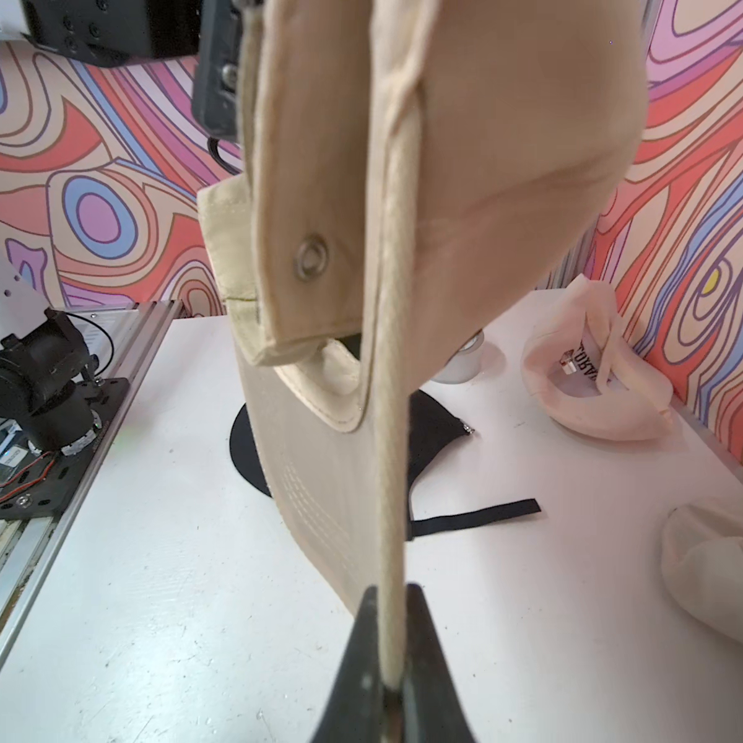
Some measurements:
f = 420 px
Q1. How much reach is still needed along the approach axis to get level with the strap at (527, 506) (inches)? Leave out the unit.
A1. 10.1

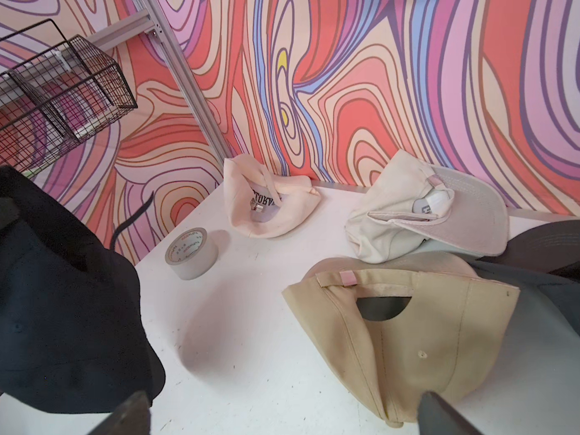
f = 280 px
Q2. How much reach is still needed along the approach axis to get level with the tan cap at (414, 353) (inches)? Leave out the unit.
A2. 6.1

